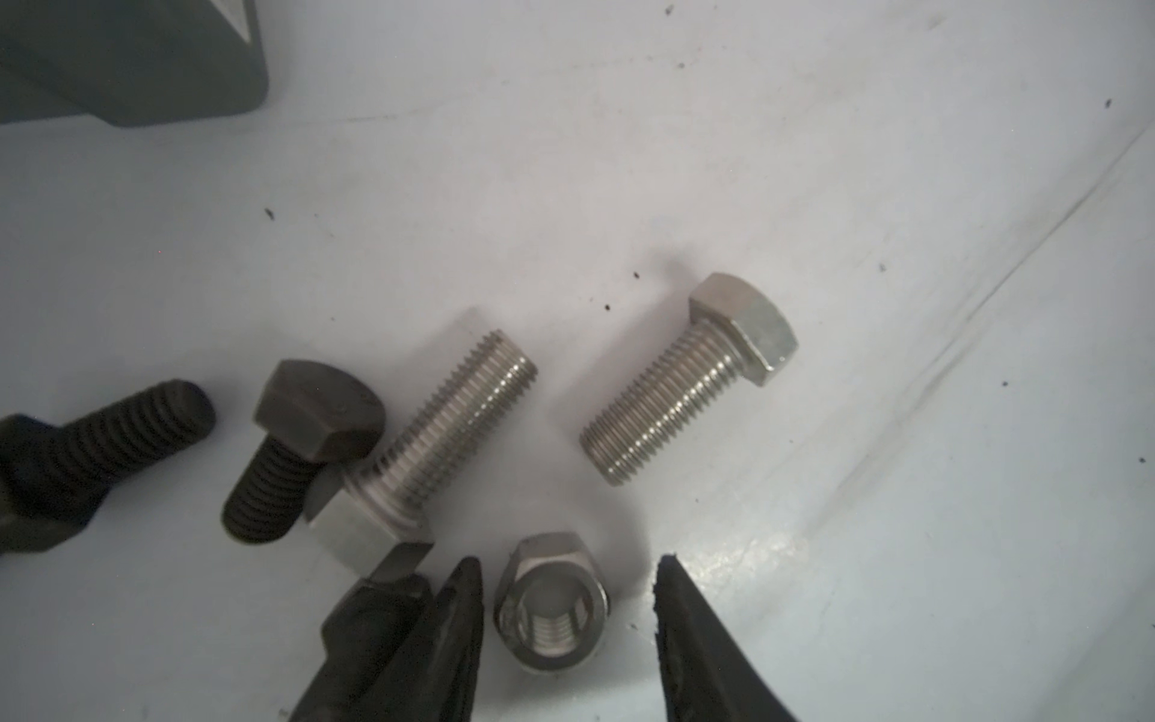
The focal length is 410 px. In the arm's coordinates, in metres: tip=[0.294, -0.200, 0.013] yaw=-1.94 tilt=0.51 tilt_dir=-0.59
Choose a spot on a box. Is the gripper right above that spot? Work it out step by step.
Box: at (126, 63)
Going straight down, the gripper lands at: (567, 585)
Offset right in the picture: about -0.077 m
Offset up in the picture: about 0.098 m
Picture right, in the arm's axes = (cos(yaw), sin(yaw)) = (cos(-1.94), sin(-1.94)) = (-0.361, -0.933)
Picture up, in the arm's axes = (-sin(yaw), cos(yaw)) = (0.933, -0.361)
Move = offset right * picture right + offset up * picture up = -0.077 * (-0.361, -0.933) + 0.098 * (0.933, -0.361) = (0.119, 0.036) m
New position = tip + move = (0.294, -0.200) + (0.119, 0.036) = (0.413, -0.164) m
Distance to move = sqrt(0.119^2 + 0.036^2) = 0.124 m
Lined up (within 0.02 m)? 0.124 >= 0.02, so no
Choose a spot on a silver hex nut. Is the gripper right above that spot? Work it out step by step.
Silver hex nut: at (550, 604)
Going straight down, the gripper lands at: (567, 585)
Offset right in the picture: about -0.004 m
Offset up in the picture: about -0.004 m
Picture right, in the arm's axes = (cos(yaw), sin(yaw)) = (cos(-1.94), sin(-1.94)) = (-0.361, -0.933)
Picture up, in the arm's axes = (-sin(yaw), cos(yaw)) = (0.933, -0.361)
Move = offset right * picture right + offset up * picture up = -0.004 * (-0.361, -0.933) + (-0.004) * (0.933, -0.361) = (-0.002, 0.005) m
New position = tip + move = (0.294, -0.200) + (-0.002, 0.005) = (0.292, -0.195) m
Distance to move = sqrt((-0.002)^2 + 0.005^2) = 0.005 m
Lined up (within 0.02 m)? 0.005 < 0.02, so yes
